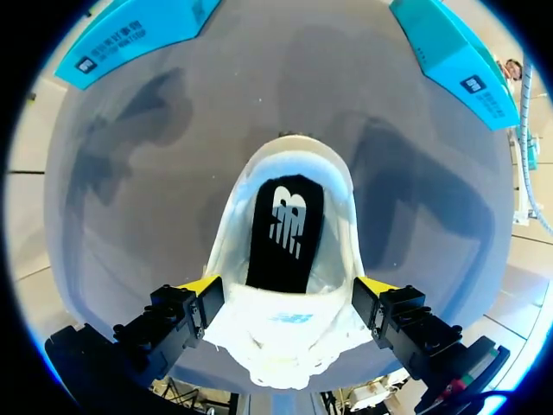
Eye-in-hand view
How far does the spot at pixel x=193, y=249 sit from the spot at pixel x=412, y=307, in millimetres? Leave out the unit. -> 211
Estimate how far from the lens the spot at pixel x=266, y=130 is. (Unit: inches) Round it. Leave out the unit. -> 7
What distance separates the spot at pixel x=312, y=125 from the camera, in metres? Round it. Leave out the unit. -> 0.19
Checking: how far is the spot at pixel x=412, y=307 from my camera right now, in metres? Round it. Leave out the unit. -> 0.06
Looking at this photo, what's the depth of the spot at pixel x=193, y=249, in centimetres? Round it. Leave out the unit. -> 19
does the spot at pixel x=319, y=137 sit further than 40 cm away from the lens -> No
